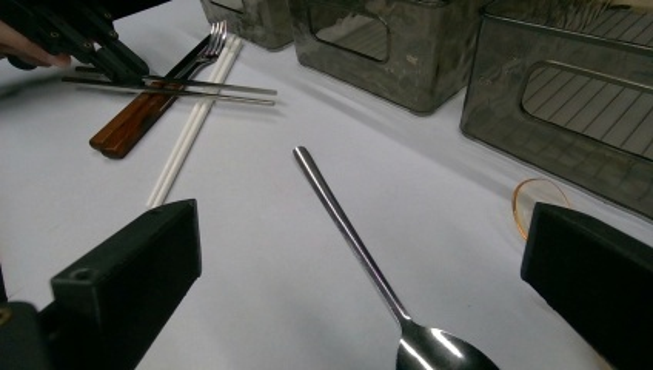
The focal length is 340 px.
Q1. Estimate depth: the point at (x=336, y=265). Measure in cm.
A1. approximately 16.8 cm

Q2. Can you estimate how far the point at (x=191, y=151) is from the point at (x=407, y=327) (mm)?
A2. approximately 192 mm

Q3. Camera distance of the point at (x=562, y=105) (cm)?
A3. approximately 22.2 cm

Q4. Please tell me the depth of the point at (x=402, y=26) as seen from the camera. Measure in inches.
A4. approximately 8.1 in

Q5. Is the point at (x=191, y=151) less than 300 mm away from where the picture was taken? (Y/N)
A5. Y

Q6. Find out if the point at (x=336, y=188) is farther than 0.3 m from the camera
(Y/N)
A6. N

